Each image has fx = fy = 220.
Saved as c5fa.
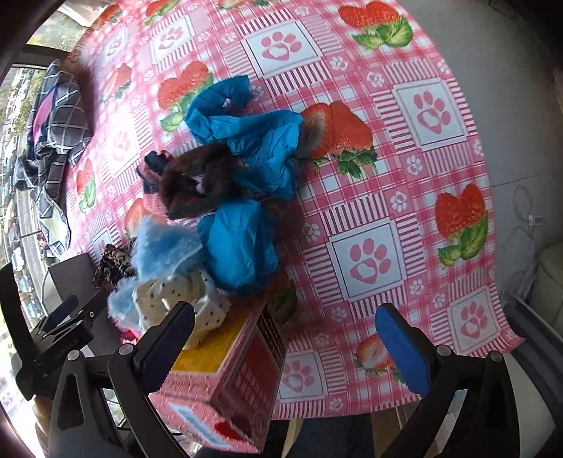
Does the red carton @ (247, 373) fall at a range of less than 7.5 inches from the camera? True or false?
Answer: true
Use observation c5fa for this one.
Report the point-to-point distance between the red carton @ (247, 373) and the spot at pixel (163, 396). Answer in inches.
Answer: Roughly 2.5 inches in a straight line.
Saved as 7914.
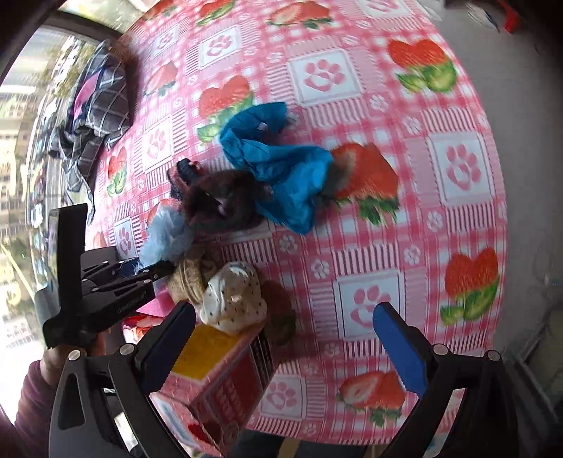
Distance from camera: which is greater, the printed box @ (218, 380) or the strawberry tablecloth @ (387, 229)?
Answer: The strawberry tablecloth.
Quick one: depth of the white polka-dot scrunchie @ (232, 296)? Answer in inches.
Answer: 6.7 inches from the camera.
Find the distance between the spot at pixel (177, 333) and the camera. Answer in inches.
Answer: It's 3.4 inches away.
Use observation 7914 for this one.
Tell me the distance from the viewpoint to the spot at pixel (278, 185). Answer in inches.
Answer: The spot at pixel (278, 185) sits about 8.1 inches away.
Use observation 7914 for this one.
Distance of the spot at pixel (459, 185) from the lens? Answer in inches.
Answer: The depth is 6.2 inches.
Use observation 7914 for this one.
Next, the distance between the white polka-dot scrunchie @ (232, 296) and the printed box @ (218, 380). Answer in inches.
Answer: I'd say 2.8 inches.
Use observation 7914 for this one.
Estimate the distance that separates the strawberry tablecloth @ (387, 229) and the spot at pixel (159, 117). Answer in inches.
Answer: They're about 13.4 inches apart.
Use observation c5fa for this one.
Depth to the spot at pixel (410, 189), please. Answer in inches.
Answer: Looks like 7.2 inches.
